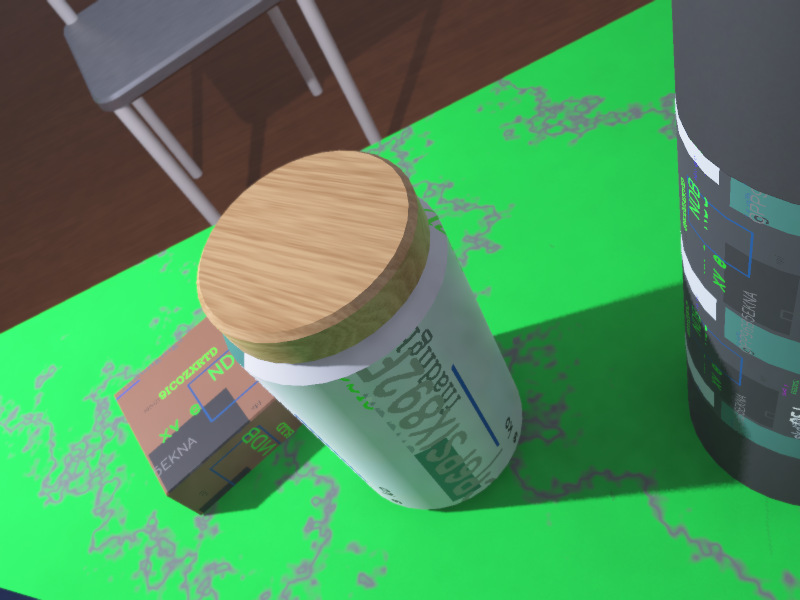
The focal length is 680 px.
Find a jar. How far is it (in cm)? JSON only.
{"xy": [364, 326], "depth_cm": 17.7}
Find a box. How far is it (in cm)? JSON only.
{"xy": [202, 418], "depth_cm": 30.4}
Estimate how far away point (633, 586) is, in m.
0.232
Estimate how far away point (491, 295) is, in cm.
32.2
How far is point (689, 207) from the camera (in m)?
0.157
